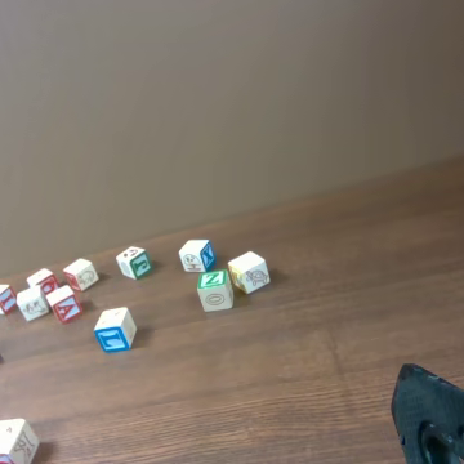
width of the green-lettered cube seen at (215,290) (metres) = 0.034
straight-line distance the blue-lettered cube seen at (115,328) to the green-lettered cube seen at (215,290) (metres) = 0.107
the blue-lettered cube seen at (115,328) width across (metres) = 0.041
